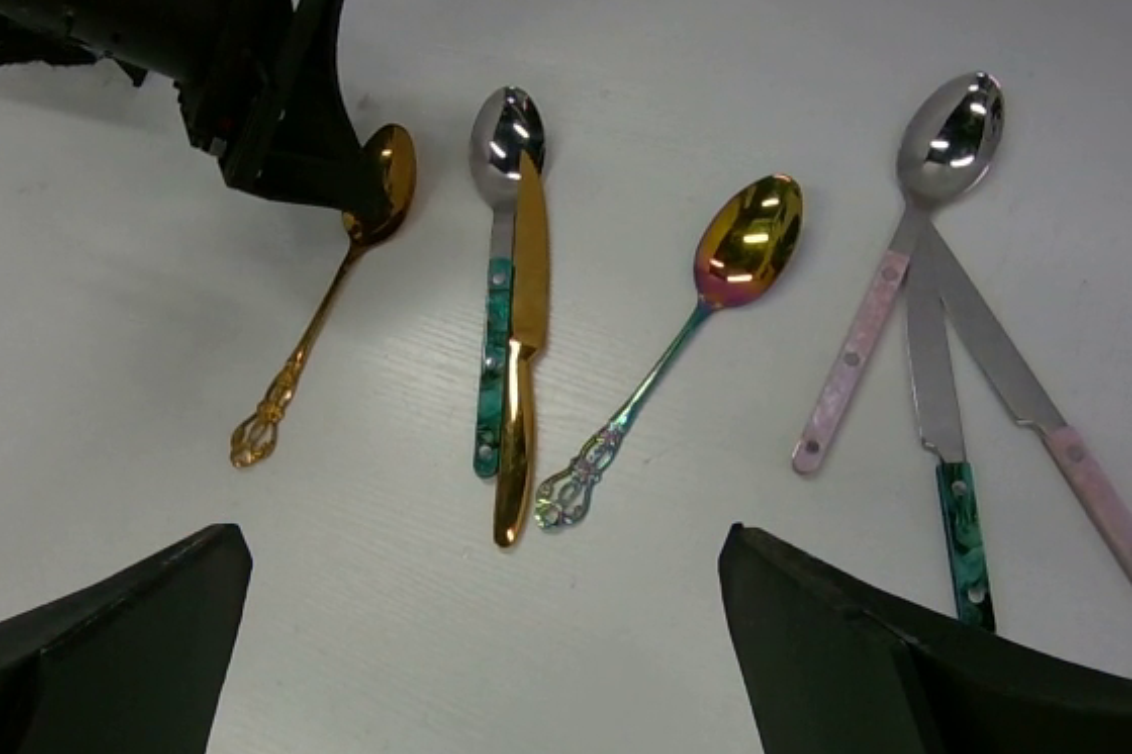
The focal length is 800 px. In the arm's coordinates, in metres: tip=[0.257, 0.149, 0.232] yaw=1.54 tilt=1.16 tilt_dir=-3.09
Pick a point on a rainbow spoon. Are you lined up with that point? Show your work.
Rainbow spoon: at (748, 235)
Spot straight below the gripper: (586, 620)
Gap right in the image: about 0.086 m
Gap up in the image: about 0.174 m
Image right, in the arm's axes = (cos(yaw), sin(yaw)) = (cos(1.54), sin(1.54)) = (0.031, 1.000)
Image up, in the arm's axes = (-sin(yaw), cos(yaw)) = (-1.000, 0.031)
Move = gap right * image right + gap up * image up = 0.086 * (0.031, 1.000) + 0.174 * (-1.000, 0.031) = (-0.171, 0.091) m
Target = tip + move = (0.257, 0.149) + (-0.171, 0.091) = (0.086, 0.240) m
Distance to move = sqrt((-0.171)^2 + 0.091^2) = 0.194 m
Lined up (within 0.02 m)? 0.194 >= 0.02, so no
